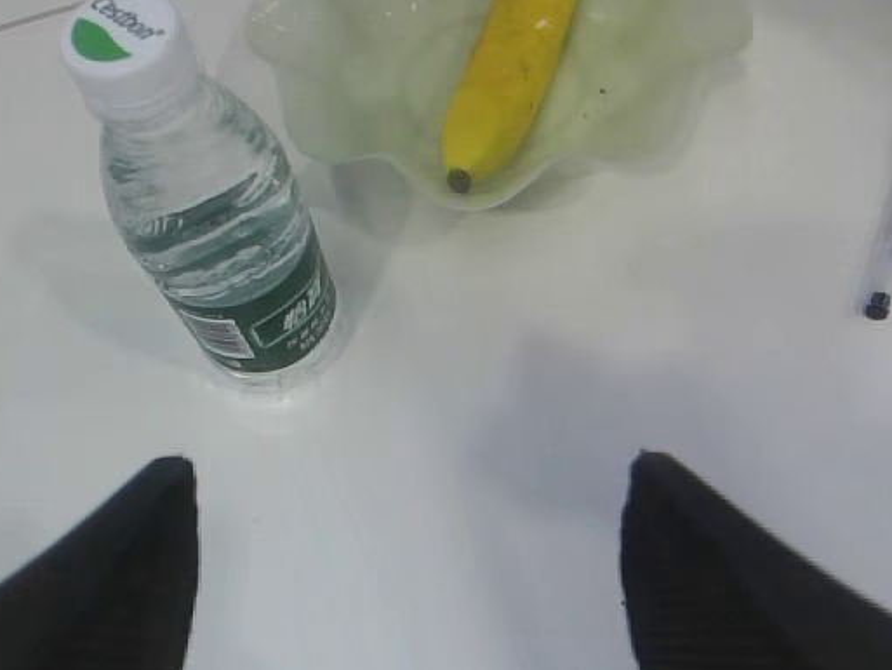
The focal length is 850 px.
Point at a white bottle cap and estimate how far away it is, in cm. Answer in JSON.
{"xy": [131, 56], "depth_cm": 21.0}
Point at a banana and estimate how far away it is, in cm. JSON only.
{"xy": [513, 65], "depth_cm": 38.1}
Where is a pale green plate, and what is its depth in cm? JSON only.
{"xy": [366, 18], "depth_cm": 43.6}
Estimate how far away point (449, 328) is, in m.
0.360
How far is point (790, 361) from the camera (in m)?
0.337
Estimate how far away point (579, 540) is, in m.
0.311
